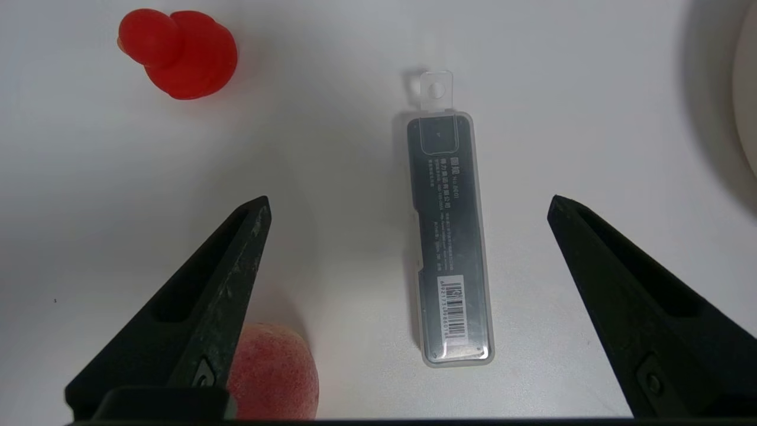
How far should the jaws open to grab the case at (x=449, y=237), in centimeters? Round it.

3 cm

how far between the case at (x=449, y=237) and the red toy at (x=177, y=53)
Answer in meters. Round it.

0.17 m

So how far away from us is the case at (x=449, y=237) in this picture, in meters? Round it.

0.20 m

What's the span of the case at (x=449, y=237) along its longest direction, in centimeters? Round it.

16 cm

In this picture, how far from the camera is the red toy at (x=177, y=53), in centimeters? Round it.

19 cm

